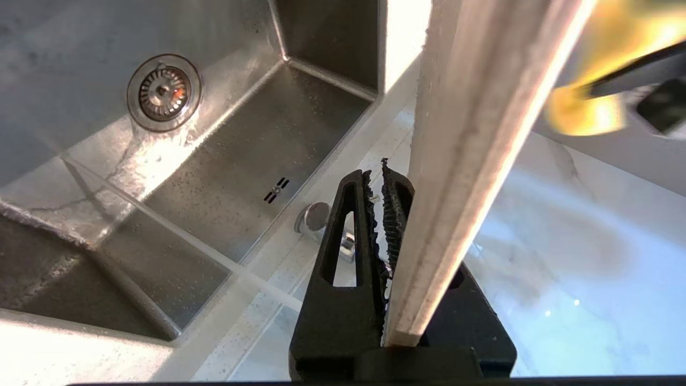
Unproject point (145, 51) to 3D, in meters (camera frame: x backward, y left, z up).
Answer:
(-0.447, 0.257, 0.185)

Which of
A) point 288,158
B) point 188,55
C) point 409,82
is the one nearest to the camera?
point 188,55

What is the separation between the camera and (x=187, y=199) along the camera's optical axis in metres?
0.549

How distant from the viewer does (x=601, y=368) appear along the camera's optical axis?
1.589 feet

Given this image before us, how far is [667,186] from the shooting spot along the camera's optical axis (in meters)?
0.621

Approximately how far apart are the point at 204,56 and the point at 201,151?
15.3 centimetres

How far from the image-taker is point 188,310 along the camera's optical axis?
476 millimetres

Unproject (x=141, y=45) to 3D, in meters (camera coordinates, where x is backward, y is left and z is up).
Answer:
(-0.439, 0.258, 0.189)

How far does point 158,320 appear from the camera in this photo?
46.3cm

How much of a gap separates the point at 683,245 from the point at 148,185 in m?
0.882

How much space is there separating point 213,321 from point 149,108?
12.45 inches

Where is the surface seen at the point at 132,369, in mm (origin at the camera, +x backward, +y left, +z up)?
(-379, 233, -196)

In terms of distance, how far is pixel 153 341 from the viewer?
0.403m

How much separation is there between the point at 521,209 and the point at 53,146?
708 millimetres

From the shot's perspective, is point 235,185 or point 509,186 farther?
point 509,186

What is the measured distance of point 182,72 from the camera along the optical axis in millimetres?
507

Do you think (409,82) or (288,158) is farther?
(409,82)

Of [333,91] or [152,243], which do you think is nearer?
[152,243]

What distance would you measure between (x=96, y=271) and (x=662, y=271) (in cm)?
86.3

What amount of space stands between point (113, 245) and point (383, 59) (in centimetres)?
50.7

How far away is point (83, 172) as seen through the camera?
17.92 inches

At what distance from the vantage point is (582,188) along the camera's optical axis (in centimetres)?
63.6

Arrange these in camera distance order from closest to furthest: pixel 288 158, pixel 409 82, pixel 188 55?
1. pixel 188 55
2. pixel 288 158
3. pixel 409 82
